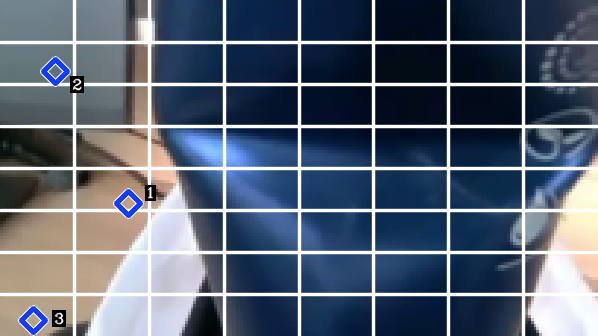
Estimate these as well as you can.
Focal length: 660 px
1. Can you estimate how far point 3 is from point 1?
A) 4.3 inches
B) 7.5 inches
B) 7.5 inches
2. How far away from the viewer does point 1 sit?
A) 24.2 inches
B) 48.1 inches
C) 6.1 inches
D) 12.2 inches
A) 24.2 inches
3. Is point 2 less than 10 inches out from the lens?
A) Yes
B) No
B) No
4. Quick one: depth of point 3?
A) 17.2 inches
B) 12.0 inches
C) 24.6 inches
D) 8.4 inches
A) 17.2 inches
